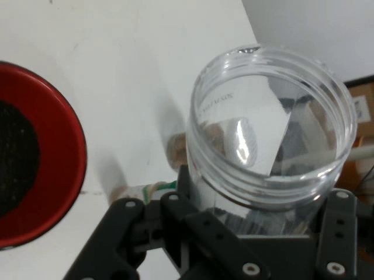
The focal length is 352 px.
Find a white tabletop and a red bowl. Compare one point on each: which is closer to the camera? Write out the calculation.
White tabletop: at (135, 75), depth ≈ 50.5 cm
Red bowl: at (63, 170), depth ≈ 34.8 cm
Comparison: 34.8 < 50.5
Answer: red bowl
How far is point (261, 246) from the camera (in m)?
0.113
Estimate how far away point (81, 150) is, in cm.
34.8
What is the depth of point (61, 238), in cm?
38.2
